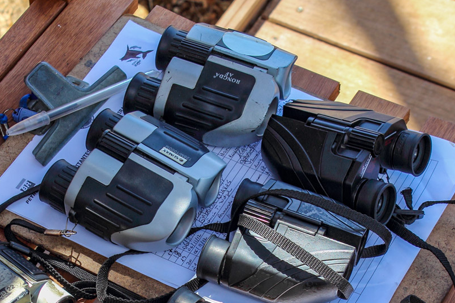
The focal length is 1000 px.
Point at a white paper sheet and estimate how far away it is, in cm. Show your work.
Location: (244, 163)
Edge pixels: (13, 138), (405, 273)
Apparent size = √((405 - 13)² + (273 - 138)²) = 415 px
Real size ≈ 27.1 cm
Depth = focal length · real size / apparent size = 1000 · 27.1 / 415 = 65.3 cm
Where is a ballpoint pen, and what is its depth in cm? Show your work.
Location: (70, 106)
Edge pixels: (6, 133), (160, 71)
Apparent size = √((160 - 6)² + (133 - 71)²) = 166 px
Real size ≈ 11.4 cm
Depth = focal length · real size / apparent size = 1000 · 11.4 / 166 = 68.7 cm
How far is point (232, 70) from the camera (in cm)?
66.4
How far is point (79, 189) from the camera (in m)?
0.63
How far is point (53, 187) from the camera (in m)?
0.64
